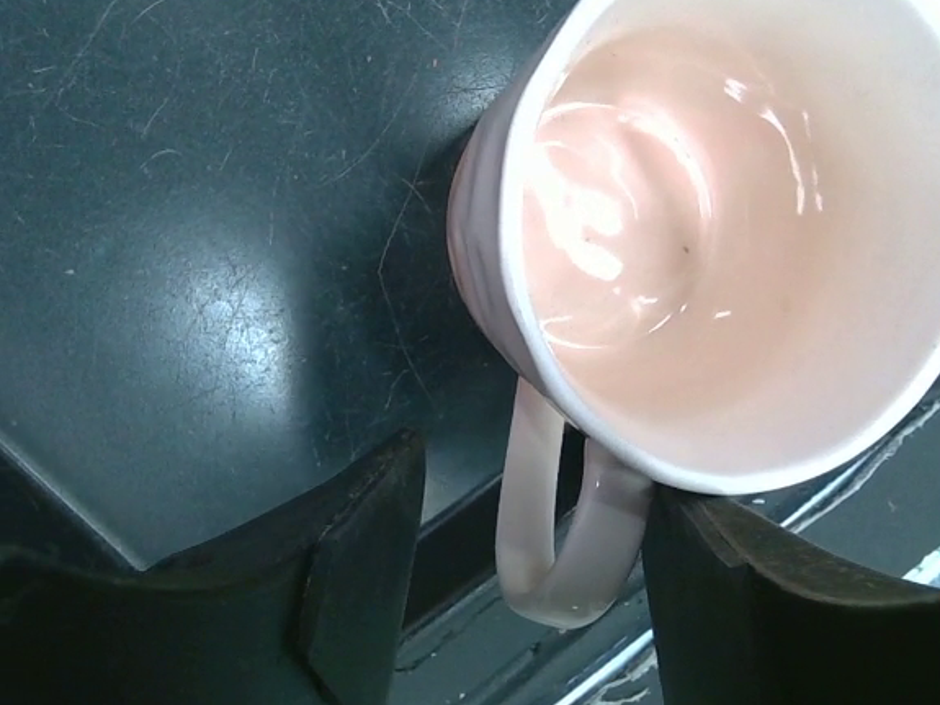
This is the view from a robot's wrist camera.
(1) With a tolerance of 46 mm, is the gripper pointed at the pale pink cup at (899, 301)?
Solution: No.
(2) Quick check: fingertips to the pale pink cup at (899, 301), along the approach axis, how far? Tell me briefly.
Solution: About 7 mm along the axis.
